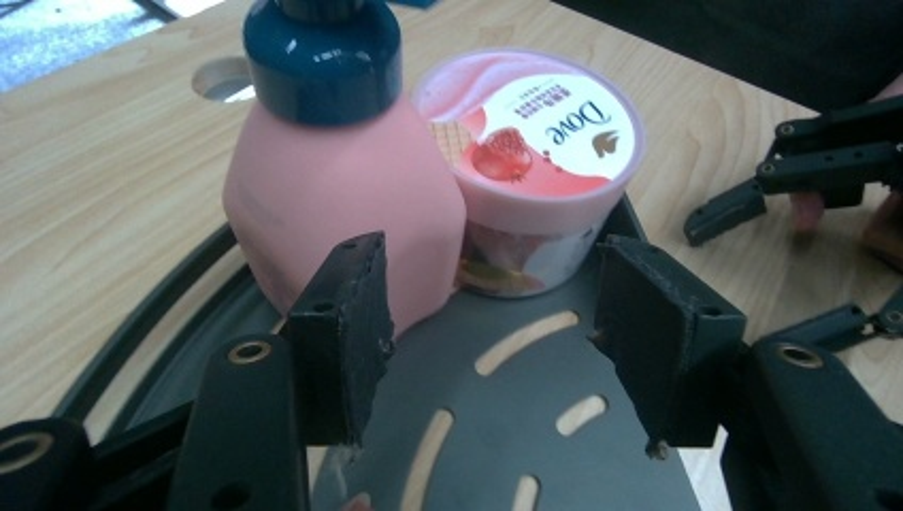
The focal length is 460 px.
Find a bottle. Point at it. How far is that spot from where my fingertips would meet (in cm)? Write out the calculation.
Where the fingertips would meet: pixel (491, 286), depth ≈ 11.4 cm
Bottle: pixel (339, 175), depth ≈ 12.2 cm
Forward = object depth - fingertip depth = 12.2 - 11.4 = 0.8 cm
Right of the fingertips ≈ -3.9 cm
Down from the fingertips ≈ -2.9 cm
Total distance = √(forward² + right² + down²) = √(0.8² + (-3.9)² + (-2.9)²) = 4.9 cm
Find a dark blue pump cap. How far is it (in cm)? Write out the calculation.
Pixel: (320, 43)
Edge pixels: (250, 62), (399, 62)
Apparent size = 399 - 250 = 149 px
True size ≈ 3.4 cm
Distance from the camera = focal length × true size / apparent size = 460 × 3.4 / 149 = 10.5 cm
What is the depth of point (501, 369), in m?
0.20
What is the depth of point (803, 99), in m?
0.99
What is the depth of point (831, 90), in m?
0.95
